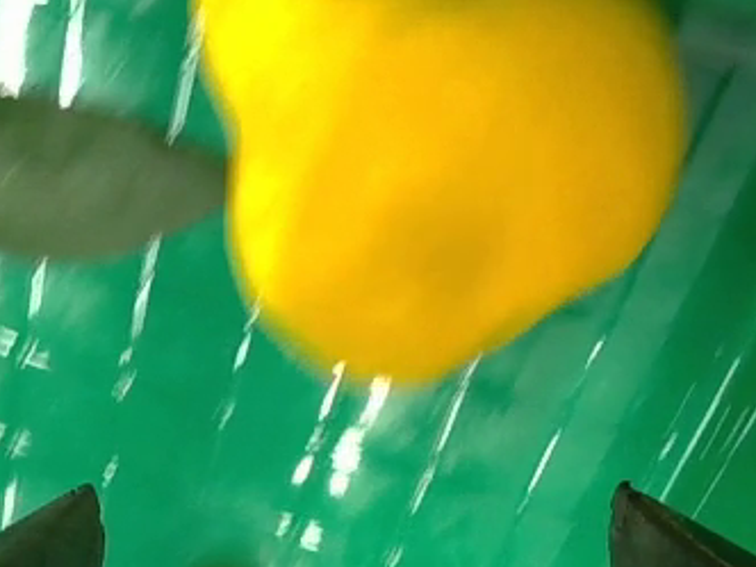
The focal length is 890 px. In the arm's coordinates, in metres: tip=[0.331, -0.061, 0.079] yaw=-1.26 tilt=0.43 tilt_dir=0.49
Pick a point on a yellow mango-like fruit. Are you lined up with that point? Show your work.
Yellow mango-like fruit: pixel (452, 112)
Spot straight below the gripper: (379, 356)
Offset right in the image: about 0.014 m
Offset up in the image: about 0.065 m
Image right, in the arm's axes = (cos(yaw), sin(yaw)) = (cos(-1.26), sin(-1.26)) = (0.306, -0.952)
Image up, in the arm's axes = (-sin(yaw), cos(yaw)) = (0.952, 0.306)
Move = offset right * image right + offset up * image up = 0.014 * (0.306, -0.952) + 0.065 * (0.952, 0.306) = (0.066, 0.007) m
Target = tip + move = (0.331, -0.061) + (0.066, 0.007) = (0.397, -0.054) m
Distance to move = sqrt(0.066^2 + 0.007^2) = 0.066 m
Lined up (within 0.02 m)? 0.066 >= 0.02, so no
